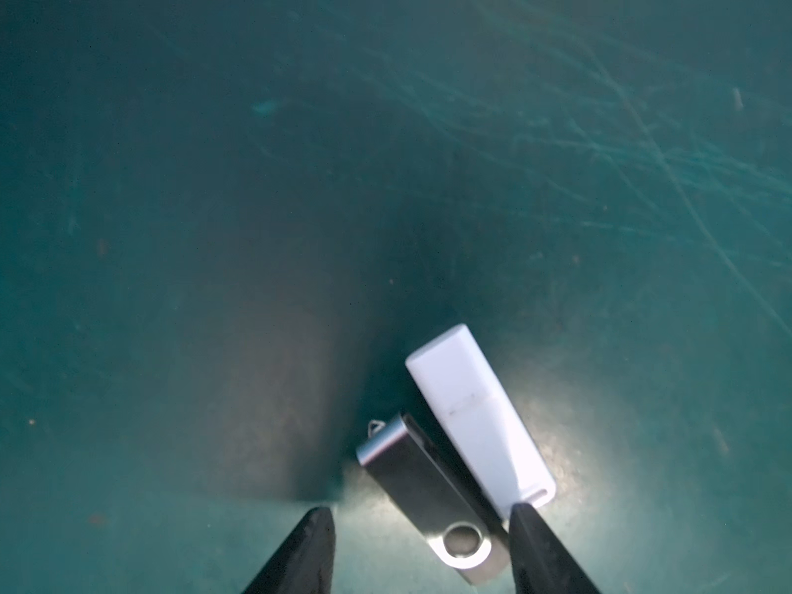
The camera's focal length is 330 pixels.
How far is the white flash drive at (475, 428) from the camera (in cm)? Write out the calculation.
Physical span: about 1.9 cm
Endpoints: (452, 442), (513, 406)
Span in the image = sqrt((513 - 452)^2 + (442 - 406)^2) = 71 px
Depth = focal length * physical span / span in the image = 330 * 1.9 / 71 = 8.8 cm
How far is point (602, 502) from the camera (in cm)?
10.6
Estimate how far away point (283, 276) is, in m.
0.09
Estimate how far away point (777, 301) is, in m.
0.09
